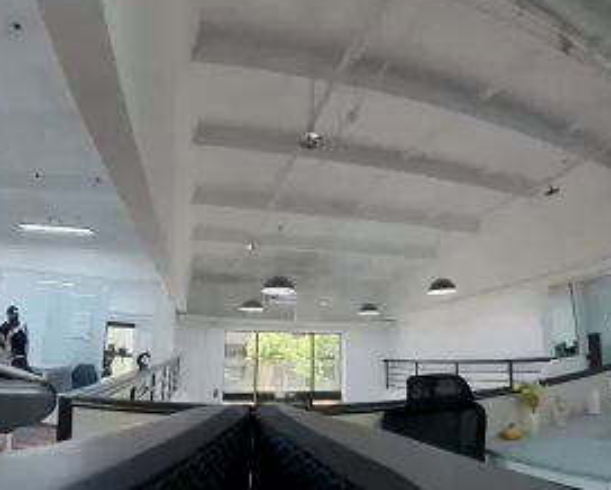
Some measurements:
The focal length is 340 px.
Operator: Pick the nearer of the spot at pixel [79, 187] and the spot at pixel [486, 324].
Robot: the spot at pixel [79, 187]
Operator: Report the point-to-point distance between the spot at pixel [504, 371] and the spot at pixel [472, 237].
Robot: 8.7 ft
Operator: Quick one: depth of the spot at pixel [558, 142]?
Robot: 12.3 ft
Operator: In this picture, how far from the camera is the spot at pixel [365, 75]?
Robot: 9.7 ft
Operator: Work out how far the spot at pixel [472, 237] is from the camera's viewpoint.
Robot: 21.9 ft
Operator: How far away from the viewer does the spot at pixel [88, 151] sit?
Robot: 12.6 ft
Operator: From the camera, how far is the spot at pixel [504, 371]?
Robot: 18.7 ft
